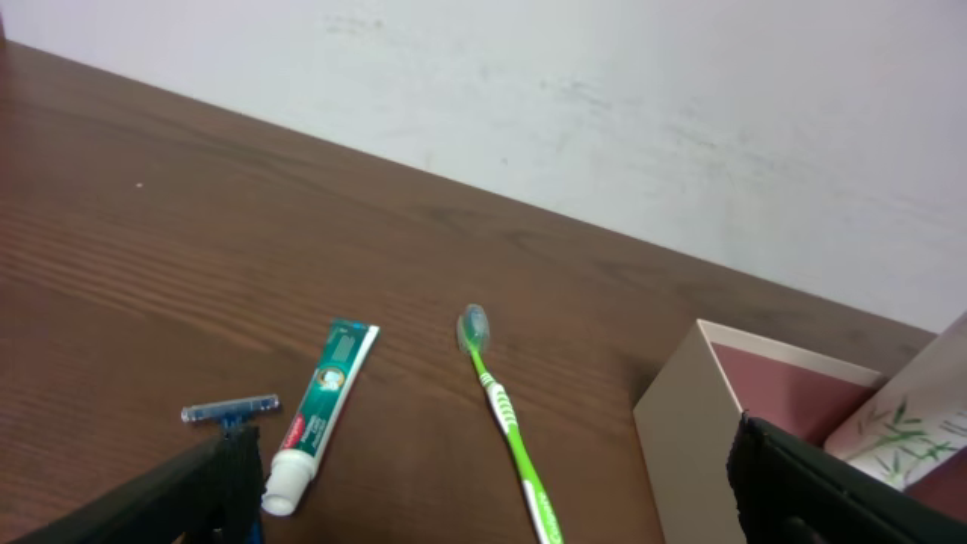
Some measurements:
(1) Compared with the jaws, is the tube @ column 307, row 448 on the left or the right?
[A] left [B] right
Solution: [A]
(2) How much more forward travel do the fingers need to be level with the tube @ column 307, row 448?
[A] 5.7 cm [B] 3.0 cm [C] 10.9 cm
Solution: [C]
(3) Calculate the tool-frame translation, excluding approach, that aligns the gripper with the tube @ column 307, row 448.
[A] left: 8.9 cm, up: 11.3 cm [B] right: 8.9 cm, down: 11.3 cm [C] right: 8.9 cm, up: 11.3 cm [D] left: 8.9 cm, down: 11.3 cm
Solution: [D]
